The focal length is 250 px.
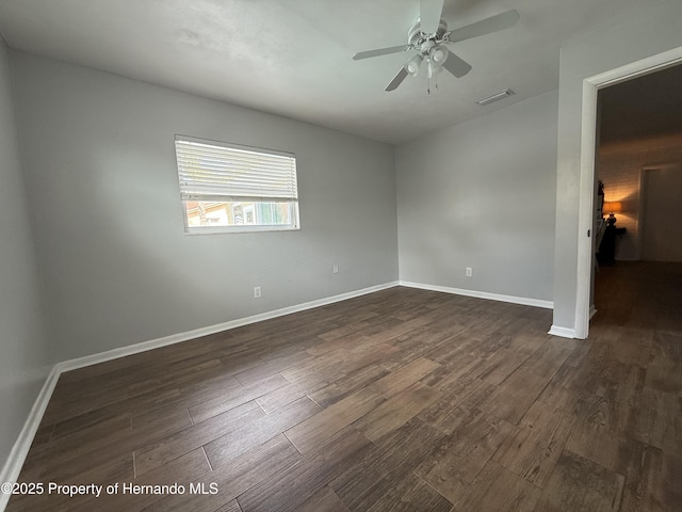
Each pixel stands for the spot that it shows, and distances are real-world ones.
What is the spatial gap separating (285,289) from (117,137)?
7.33 feet

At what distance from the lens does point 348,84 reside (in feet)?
8.39

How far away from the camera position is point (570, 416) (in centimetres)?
137

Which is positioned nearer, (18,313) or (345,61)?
(18,313)

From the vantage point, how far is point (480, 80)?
2566mm

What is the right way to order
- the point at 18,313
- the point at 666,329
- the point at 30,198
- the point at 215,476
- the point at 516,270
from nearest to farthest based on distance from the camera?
the point at 215,476
the point at 18,313
the point at 30,198
the point at 666,329
the point at 516,270

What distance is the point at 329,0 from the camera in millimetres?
1586

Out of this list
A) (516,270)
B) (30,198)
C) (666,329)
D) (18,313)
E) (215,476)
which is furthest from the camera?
(516,270)

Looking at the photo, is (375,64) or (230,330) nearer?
(375,64)

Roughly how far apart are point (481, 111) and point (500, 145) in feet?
1.68

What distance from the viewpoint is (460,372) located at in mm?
1837

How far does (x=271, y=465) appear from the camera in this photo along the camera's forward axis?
1175mm

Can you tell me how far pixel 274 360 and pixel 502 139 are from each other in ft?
12.5

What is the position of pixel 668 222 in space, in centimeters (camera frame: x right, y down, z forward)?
(723, -74, 560)

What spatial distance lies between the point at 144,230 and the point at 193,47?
160 centimetres

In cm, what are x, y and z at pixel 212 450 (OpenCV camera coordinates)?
(-65, 98, 128)

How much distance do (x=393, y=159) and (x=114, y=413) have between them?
4741 millimetres

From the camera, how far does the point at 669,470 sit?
1.05 metres

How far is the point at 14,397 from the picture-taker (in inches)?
52.4

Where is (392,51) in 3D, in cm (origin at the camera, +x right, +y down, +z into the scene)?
(35, -137, 170)

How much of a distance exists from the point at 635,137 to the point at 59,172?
8396mm

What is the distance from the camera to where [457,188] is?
12.6ft

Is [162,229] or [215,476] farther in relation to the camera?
[162,229]
